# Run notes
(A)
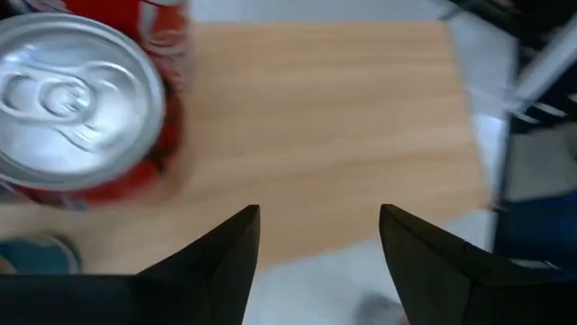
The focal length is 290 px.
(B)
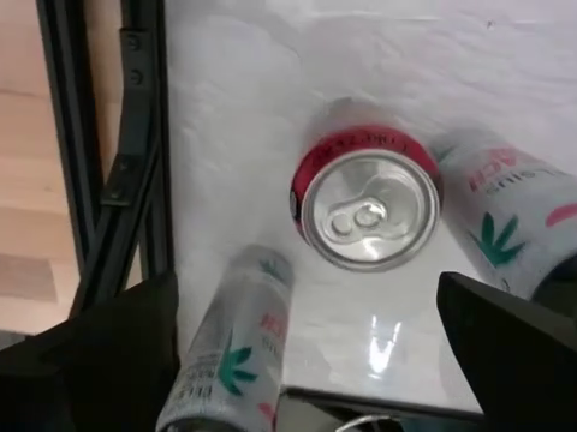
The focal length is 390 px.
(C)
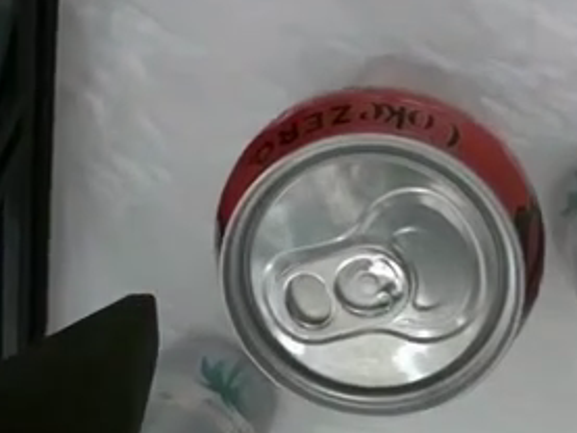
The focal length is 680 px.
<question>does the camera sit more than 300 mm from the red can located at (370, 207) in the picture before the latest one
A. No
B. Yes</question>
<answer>A</answer>
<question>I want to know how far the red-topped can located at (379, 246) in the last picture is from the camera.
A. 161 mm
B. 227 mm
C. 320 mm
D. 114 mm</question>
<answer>D</answer>
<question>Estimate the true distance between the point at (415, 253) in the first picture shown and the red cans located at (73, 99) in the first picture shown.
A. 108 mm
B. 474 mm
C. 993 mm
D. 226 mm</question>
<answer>A</answer>
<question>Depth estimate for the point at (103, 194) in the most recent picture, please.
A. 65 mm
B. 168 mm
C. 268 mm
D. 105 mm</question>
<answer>C</answer>
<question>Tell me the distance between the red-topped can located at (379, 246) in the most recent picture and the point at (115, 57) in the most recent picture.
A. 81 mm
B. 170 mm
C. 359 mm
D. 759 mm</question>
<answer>B</answer>
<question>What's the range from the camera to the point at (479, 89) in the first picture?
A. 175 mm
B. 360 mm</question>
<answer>B</answer>
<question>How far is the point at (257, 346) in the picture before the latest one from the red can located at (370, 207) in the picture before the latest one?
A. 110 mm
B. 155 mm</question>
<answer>A</answer>
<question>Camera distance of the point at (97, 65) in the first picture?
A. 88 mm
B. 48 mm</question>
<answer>A</answer>
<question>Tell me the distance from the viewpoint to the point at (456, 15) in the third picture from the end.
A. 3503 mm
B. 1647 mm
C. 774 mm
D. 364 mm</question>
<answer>D</answer>
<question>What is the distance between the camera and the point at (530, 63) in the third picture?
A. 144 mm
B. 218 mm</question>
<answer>B</answer>
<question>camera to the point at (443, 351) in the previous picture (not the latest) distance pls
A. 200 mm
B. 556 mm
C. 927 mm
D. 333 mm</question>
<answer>D</answer>
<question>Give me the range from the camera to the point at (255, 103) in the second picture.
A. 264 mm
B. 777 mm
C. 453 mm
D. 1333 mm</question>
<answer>A</answer>
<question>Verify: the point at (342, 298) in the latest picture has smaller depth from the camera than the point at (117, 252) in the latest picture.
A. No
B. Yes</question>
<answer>B</answer>
